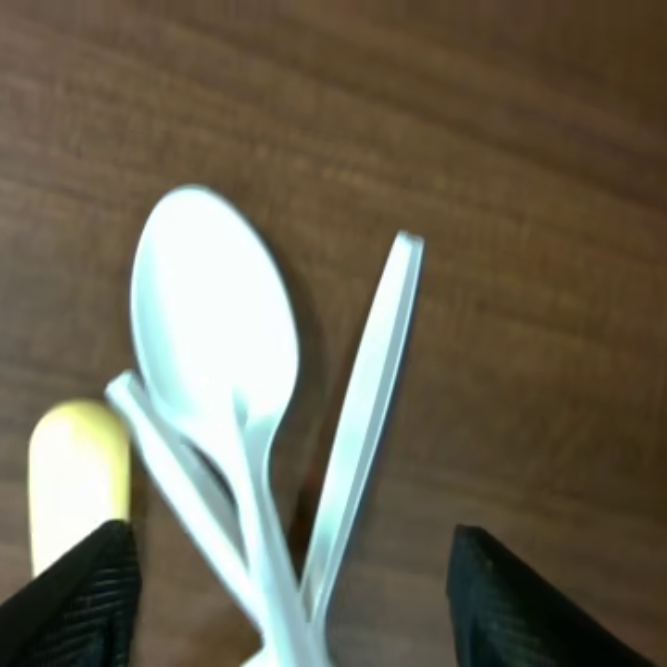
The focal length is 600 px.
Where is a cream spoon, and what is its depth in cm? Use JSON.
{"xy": [76, 471], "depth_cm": 14.0}
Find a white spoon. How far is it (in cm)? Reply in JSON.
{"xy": [215, 334], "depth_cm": 14.6}
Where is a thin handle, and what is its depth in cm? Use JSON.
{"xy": [377, 352], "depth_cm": 16.2}
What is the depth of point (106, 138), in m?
0.15
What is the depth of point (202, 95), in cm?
16.1
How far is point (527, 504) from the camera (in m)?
0.17
